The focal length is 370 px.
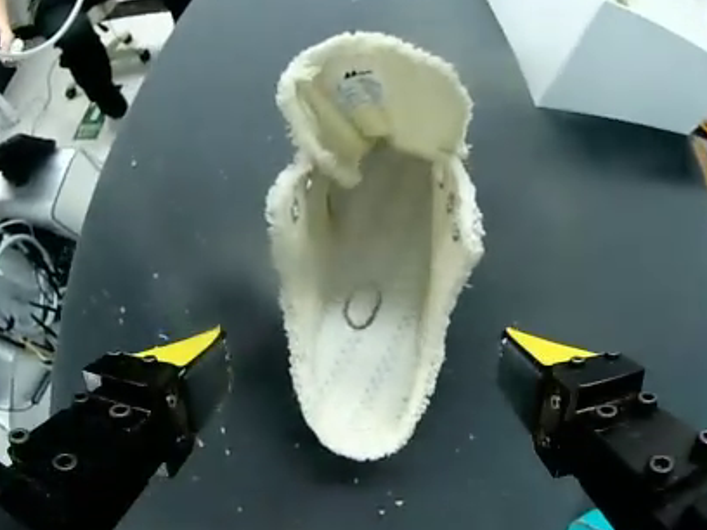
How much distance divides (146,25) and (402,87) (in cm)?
180.8

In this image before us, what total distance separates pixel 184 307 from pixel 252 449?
10.4cm

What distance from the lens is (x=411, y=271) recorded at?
0.24 meters

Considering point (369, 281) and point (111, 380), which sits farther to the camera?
point (369, 281)

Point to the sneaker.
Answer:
(375, 248)

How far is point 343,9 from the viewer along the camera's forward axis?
1.088ft

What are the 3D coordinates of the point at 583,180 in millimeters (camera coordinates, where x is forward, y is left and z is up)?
(284, -213, 71)

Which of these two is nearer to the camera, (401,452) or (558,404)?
(558,404)

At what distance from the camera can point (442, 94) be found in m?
0.14

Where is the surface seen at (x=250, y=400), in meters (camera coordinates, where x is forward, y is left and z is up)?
(0.218, 0.066, -0.089)

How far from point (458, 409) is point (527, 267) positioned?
0.12 metres

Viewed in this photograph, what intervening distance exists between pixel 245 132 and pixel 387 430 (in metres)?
0.24

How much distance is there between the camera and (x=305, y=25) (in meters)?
0.32

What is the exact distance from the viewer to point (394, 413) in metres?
0.21

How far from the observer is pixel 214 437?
208 mm

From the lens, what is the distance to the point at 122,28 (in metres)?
1.23

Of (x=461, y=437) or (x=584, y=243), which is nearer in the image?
(x=461, y=437)

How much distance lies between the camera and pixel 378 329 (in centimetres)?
22.7
